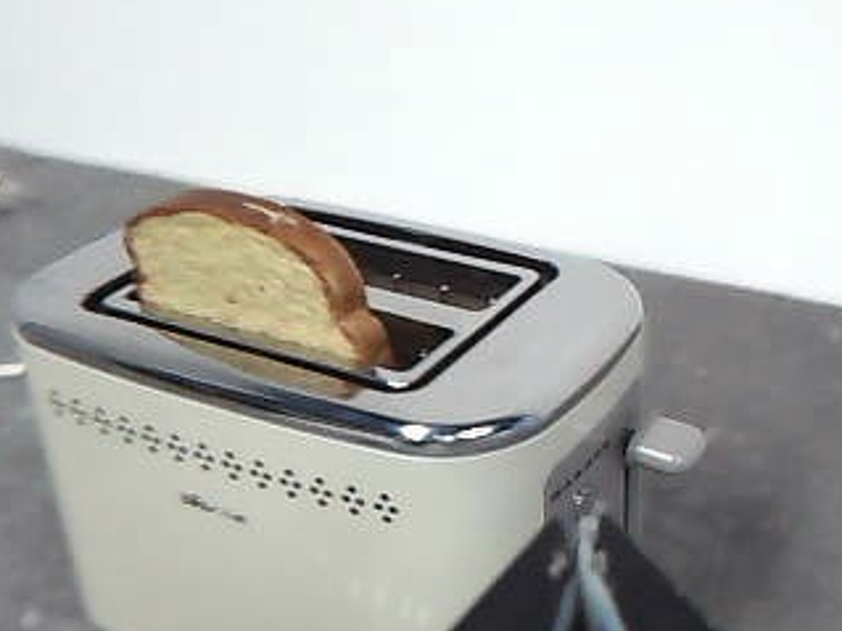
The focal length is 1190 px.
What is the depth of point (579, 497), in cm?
44.7
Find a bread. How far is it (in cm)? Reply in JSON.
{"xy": [223, 257], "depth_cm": 43.9}
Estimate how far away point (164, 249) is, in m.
0.449
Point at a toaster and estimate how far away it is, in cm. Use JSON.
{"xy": [286, 518], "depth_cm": 43.5}
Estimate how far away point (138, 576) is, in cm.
50.1
